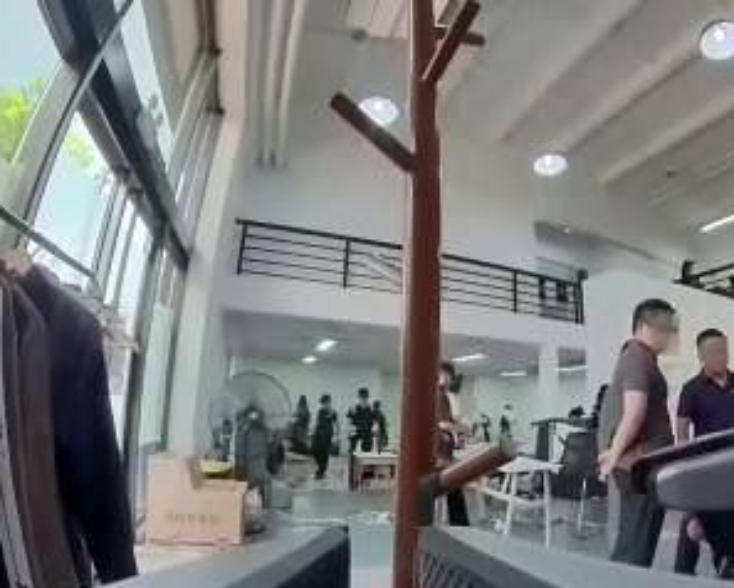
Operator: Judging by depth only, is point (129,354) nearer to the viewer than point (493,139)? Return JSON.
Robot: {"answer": true}
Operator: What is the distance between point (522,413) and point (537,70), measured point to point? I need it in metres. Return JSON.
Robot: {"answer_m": 5.23}
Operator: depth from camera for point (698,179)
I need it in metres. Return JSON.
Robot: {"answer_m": 5.51}
